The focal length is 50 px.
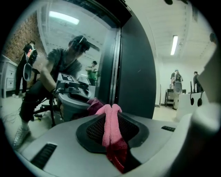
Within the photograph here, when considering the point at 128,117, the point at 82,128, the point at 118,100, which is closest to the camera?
the point at 82,128

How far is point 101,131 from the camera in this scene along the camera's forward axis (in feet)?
0.247

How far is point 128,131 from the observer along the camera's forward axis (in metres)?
0.062

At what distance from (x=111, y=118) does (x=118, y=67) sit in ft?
0.436

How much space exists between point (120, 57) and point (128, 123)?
0.165 metres

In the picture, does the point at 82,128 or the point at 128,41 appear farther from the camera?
the point at 128,41

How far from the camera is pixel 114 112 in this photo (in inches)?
3.64

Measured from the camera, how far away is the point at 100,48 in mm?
2376

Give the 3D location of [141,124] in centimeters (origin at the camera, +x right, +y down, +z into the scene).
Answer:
(3.5, 4.3, 4.8)

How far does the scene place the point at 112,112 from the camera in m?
0.092

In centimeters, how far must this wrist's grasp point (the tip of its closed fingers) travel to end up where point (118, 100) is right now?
3.2

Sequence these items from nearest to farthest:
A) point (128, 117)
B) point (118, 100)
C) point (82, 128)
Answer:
point (82, 128) < point (128, 117) < point (118, 100)

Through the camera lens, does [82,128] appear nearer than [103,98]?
Yes

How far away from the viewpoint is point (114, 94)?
142mm

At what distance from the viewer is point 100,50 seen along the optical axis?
2473 millimetres

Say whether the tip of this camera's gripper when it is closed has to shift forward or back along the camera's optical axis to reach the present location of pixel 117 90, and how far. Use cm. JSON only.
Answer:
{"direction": "forward", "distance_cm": 2.9}

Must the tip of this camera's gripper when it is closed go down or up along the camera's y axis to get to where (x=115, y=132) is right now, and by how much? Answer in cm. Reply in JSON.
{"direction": "down", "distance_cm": 2.4}

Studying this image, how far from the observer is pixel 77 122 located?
0.054m

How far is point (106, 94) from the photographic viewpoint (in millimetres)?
159

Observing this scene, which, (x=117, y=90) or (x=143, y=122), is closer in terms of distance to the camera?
(x=143, y=122)

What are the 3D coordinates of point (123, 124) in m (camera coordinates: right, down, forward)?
(0.019, 0.059, 0.072)

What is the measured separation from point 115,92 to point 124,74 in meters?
0.053

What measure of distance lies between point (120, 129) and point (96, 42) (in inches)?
120.85

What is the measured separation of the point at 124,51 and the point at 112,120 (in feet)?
0.611

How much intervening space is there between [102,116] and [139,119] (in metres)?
0.059

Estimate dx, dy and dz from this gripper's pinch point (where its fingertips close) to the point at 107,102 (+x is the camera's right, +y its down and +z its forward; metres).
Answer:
(-0.018, -0.011, 0.042)

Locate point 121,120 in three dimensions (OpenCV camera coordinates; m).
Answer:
(0.017, 0.053, 0.076)
